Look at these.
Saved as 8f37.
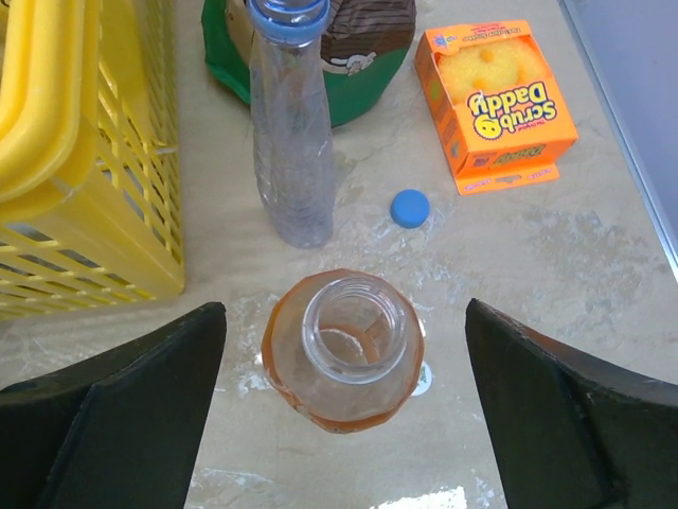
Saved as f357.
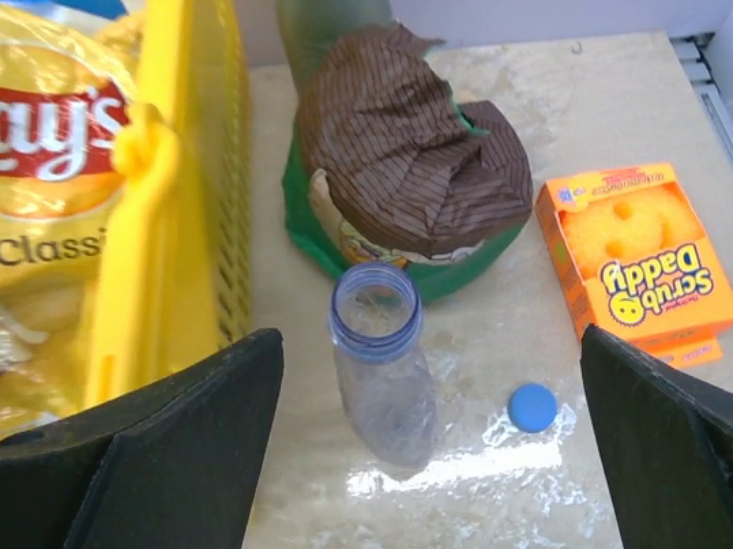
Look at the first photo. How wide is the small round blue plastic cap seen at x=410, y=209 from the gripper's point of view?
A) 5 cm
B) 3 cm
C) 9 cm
B
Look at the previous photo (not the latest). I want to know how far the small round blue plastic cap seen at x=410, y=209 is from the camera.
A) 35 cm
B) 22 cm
A
